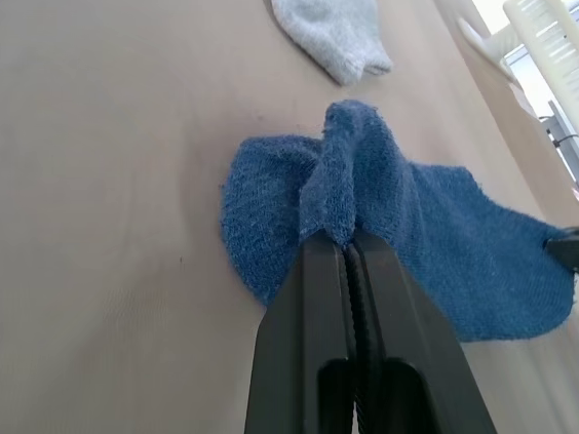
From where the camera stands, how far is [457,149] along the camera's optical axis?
0.985 ft

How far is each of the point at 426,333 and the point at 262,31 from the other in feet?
0.571

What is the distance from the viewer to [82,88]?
113mm

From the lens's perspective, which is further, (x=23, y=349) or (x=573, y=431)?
(x=573, y=431)

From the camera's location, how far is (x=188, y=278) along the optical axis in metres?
0.107

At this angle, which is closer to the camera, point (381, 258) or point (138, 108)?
point (381, 258)

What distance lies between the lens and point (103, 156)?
107 mm

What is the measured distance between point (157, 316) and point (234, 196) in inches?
1.68

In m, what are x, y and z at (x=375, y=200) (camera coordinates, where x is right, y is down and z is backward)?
(0.025, -0.005, -0.117)

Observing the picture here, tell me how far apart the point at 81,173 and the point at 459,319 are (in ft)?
0.477

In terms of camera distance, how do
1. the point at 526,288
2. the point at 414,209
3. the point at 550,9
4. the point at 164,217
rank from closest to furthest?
the point at 164,217, the point at 414,209, the point at 526,288, the point at 550,9

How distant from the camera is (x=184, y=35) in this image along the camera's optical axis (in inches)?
6.00

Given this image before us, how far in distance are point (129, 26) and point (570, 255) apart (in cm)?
22.3

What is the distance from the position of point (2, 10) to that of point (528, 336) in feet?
0.744

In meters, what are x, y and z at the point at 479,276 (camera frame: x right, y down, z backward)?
(0.085, 0.027, -0.179)

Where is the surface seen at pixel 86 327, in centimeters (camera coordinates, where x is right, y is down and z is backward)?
(-4.3, 2.3, -8.7)

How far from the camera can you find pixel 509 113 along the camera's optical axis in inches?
18.93

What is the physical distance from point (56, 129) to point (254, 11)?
0.131 m

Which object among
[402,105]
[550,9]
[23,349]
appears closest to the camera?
[23,349]

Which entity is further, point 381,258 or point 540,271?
point 540,271

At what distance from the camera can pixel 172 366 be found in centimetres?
9.4

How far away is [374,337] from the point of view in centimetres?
6.3

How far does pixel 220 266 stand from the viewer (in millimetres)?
115
